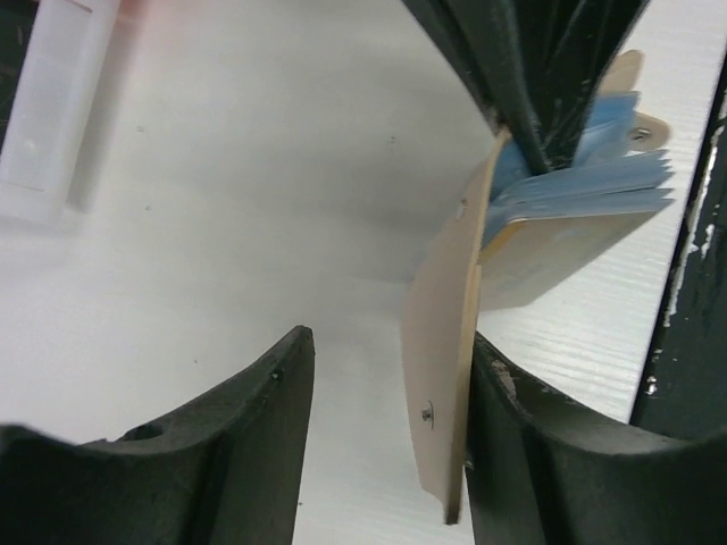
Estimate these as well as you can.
Question: What's the z-distance of the card holder seen at (446,376) from the camera? Answer in inches. A rough figure will do. Just the number.
Answer: 5

Question: I want to know how far the point at (360,117) is from the card holder seen at (446,376). Answer in inches. A rough figure will do. Just the number.
Answer: 6

Question: Checking: how far is the point at (508,472) from my camera right now? Answer in inches. A rough figure will do. Just the number.
Answer: 3

Question: Tell me the distance between the camera and the point at (425,216). Answer in inches. A rough figure will do. Just the number.
Answer: 10

Question: Along the optical axis, what's the offset from the point at (453,270) to the point at (158,135)? Answer in inches. A rough figure will do. Just the number.
Answer: 5

Question: For this image, determine the depth of the point at (259,285). Answer in inches. A rough figure will do. Just the number.
Answer: 10

Question: Tell me how far it is between the point at (425,216) and the point at (259,285). Answer in inches. A rough figure will do. Just the number.
Answer: 4

